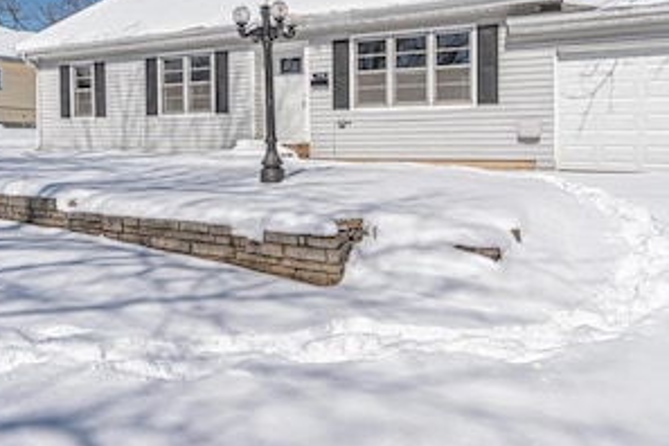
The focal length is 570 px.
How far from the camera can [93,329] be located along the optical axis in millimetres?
3319

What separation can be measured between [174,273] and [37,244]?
1540mm

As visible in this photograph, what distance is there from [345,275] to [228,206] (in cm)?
117

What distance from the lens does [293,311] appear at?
3.82m

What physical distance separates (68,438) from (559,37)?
927 cm

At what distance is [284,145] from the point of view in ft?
35.4

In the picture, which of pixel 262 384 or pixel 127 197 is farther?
pixel 127 197

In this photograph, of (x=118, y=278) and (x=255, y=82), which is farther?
(x=255, y=82)

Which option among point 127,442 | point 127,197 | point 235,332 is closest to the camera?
point 127,442

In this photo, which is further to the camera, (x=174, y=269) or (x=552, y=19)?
(x=552, y=19)

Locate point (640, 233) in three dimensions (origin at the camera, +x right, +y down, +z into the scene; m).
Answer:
(2.82, 0.04, 5.95)

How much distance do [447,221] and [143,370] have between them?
2.63 m

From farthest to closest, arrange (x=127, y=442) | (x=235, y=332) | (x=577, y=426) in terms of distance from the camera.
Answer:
(x=235, y=332) → (x=577, y=426) → (x=127, y=442)

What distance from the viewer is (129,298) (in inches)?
151

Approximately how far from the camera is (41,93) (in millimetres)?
13006

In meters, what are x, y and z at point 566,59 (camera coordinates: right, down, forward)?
(3.62, -2.66, 9.48)

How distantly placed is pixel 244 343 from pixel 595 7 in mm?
8381

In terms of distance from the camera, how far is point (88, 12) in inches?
558

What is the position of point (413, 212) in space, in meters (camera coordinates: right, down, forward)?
(0.60, -0.11, 4.81)

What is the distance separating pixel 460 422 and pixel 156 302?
81.4 inches

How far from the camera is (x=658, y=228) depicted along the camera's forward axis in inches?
242

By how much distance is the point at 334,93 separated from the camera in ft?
34.7

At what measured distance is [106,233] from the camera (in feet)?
17.3
